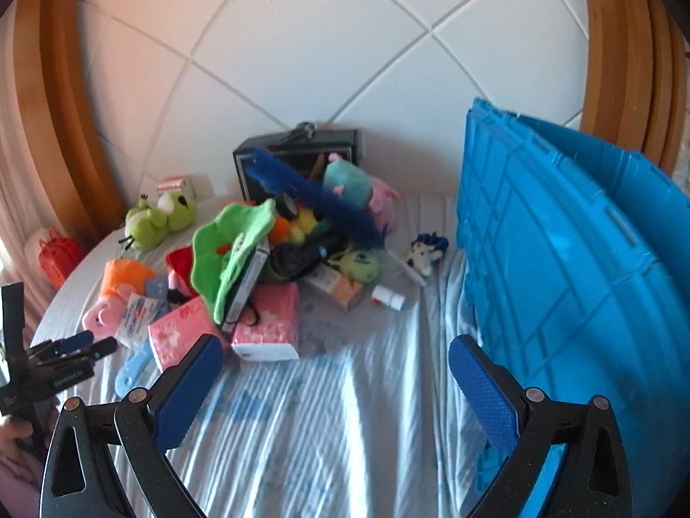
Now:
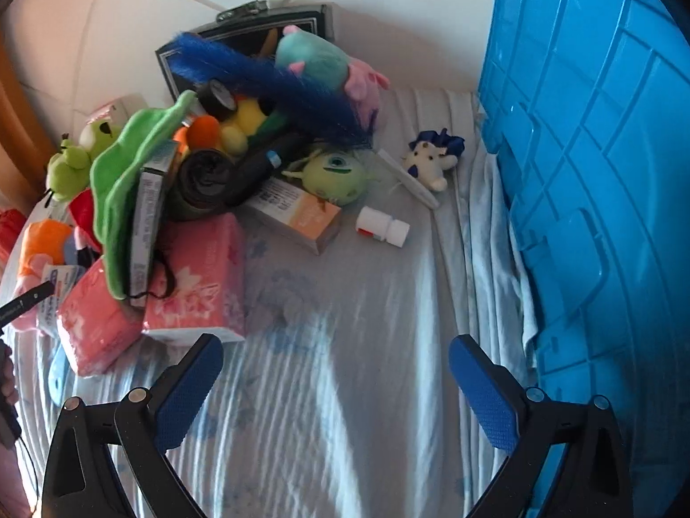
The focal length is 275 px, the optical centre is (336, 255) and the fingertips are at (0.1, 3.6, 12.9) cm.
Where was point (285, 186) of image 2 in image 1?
[329, 270]
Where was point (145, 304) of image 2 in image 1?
[234, 329]
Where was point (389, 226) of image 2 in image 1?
[392, 297]
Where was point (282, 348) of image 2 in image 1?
[321, 365]
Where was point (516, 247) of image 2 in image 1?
[476, 308]
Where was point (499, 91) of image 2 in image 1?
[462, 207]
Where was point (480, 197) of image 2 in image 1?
[456, 278]
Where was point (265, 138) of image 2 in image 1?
[317, 237]
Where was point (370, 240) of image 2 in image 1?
[380, 306]
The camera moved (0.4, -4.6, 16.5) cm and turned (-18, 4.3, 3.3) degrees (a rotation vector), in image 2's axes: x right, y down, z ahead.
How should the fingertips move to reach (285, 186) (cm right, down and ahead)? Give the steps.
Match in image 1: (329, 270)
Lens distortion: too large to triangulate
Estimated depth ≈ 28.3 cm
Right of the camera ≈ -5.4 cm
Down from the camera ≈ -7.3 cm
Offset = (right, down, depth) - fingertips = (-5.4, -7.3, 28.3) - (0.1, 3.6, 12.9) = (-5.5, -10.9, 15.4) cm
If I closed now, would that point be between the fingertips? no
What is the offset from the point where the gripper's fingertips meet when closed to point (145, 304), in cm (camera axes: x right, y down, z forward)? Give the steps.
Match in image 1: (234, 329)
Lens distortion: too large to triangulate
Estimated depth ≈ 20.0 cm
Right of the camera ≈ -17.0 cm
Down from the camera ≈ 4.3 cm
Offset = (right, down, depth) - fingertips = (-17.0, 4.3, 20.0) - (0.1, 3.6, 12.9) = (-17.1, 0.7, 7.1) cm
If I closed now, would that point be between the fingertips? no
